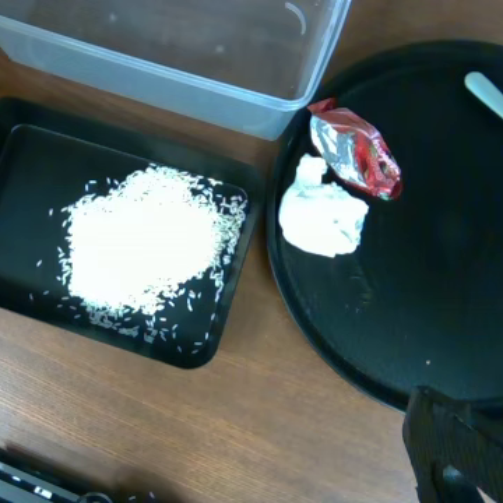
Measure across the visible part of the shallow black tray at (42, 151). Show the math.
Actual size ≈ 19.5 cm
Edge pixels: (62, 328), (127, 132)
Size in pixels = √((127 - 62)² + (328 - 132)²) = 206 px
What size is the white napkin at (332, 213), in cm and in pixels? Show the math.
Actual size ≈ 7.5 cm
Edge pixels: (285, 191), (361, 227)
Size in pixels = √((361 - 285)² + (227 - 191)²) = 84 px
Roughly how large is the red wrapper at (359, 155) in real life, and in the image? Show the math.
Actual size ≈ 11.6 cm
Edge pixels: (318, 103), (394, 199)
Size in pixels = √((394 - 318)² + (199 - 103)²) = 122 px
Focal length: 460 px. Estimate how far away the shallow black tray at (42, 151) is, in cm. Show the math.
Depth = focal length × actual size / size in pixels = 460 × 19.5 / 206 = 43.5 cm
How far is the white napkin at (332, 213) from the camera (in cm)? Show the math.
Depth = focal length × actual size / size in pixels = 460 × 7.5 / 84 = 41.1 cm
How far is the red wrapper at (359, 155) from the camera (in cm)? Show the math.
Depth = focal length × actual size / size in pixels = 460 × 11.6 / 122 = 43.7 cm
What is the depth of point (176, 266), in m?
0.427
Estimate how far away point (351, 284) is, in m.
0.420
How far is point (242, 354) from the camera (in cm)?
41.2
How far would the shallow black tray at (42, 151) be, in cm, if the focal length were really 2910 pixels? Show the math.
Depth = focal length × actual size / size in pixels = 2910 × 19.5 / 206 = 275.5 cm
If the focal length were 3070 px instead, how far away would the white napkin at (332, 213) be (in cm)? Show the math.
Depth = focal length × actual size / size in pixels = 3070 × 7.5 / 84 = 274.1 cm
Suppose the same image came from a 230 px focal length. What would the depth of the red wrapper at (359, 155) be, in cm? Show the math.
Depth = focal length × actual size / size in pixels = 230 × 11.6 / 122 = 21.9 cm
